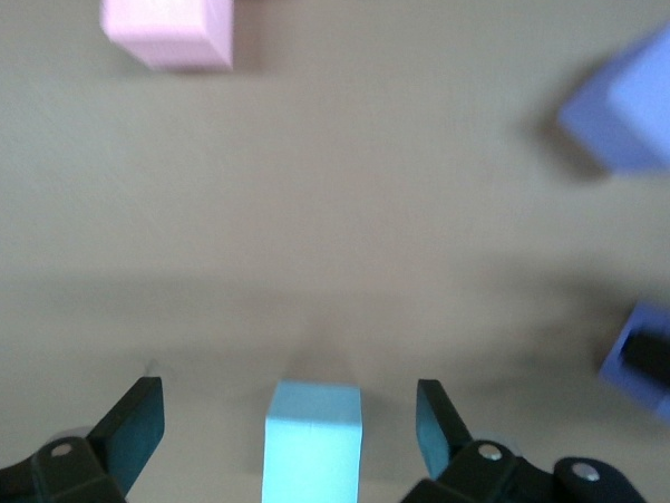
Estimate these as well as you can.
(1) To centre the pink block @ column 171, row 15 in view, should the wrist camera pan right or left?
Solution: left
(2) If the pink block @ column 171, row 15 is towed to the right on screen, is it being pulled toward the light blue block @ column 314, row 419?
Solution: yes
